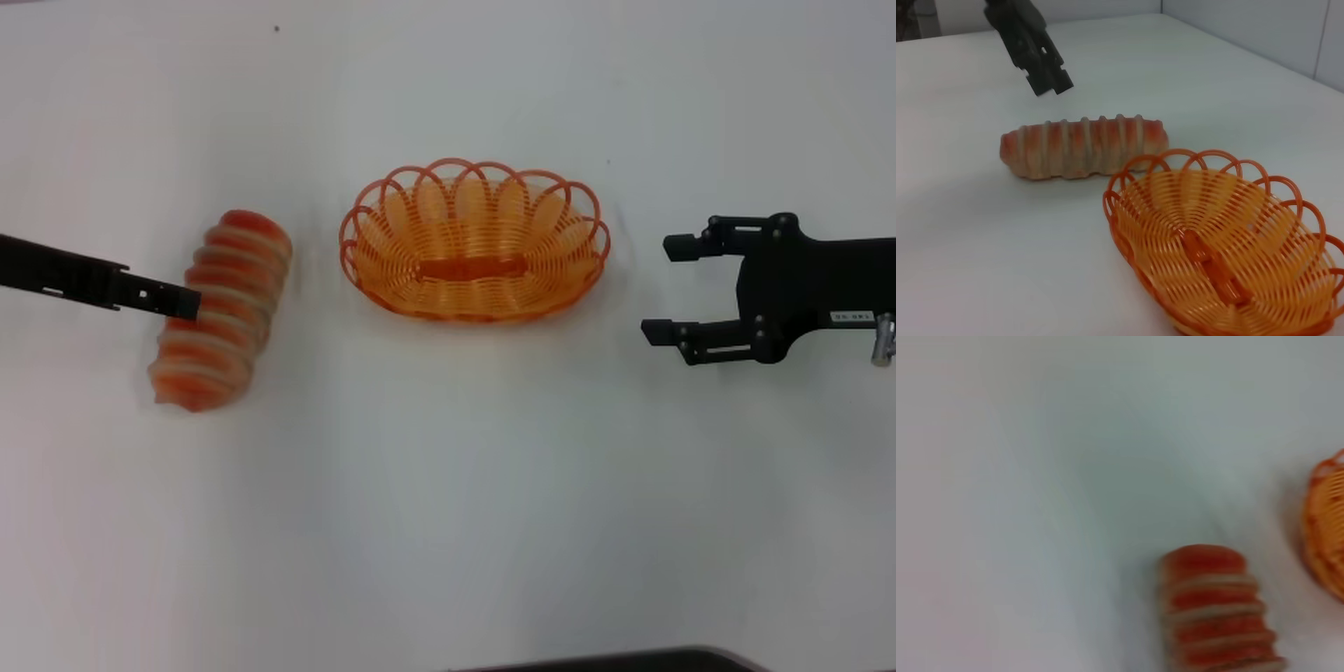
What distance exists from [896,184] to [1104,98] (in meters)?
0.253

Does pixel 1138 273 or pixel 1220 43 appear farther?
pixel 1220 43

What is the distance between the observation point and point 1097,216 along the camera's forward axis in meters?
0.367

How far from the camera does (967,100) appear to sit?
22.72 inches

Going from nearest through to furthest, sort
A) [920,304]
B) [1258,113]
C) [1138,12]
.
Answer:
[920,304], [1258,113], [1138,12]

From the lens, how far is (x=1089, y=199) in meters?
0.388

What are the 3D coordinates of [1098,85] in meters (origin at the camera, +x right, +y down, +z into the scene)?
(-0.027, -0.106, 0.614)

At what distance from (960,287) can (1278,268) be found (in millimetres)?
194

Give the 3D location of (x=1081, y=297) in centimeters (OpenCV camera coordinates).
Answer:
(-2.3, 7.9, 29.6)

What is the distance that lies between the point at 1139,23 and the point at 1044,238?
628 millimetres

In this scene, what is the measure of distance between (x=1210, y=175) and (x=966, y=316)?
0.614 feet

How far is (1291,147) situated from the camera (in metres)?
0.457

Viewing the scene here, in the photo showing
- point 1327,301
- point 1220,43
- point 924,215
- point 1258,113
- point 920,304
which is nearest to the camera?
point 1327,301

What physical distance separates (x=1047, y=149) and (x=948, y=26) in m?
0.535

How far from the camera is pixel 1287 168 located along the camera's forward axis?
0.423m

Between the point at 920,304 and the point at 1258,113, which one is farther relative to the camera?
the point at 1258,113

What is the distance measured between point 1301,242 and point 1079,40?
0.589 m

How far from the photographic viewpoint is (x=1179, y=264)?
0.304 m

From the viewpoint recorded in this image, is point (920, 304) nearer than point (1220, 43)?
Yes

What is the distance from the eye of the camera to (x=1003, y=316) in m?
0.285

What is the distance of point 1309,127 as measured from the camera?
0.493m

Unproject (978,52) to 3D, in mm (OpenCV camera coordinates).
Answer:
(-215, -174, 741)

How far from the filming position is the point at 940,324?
0.925 feet
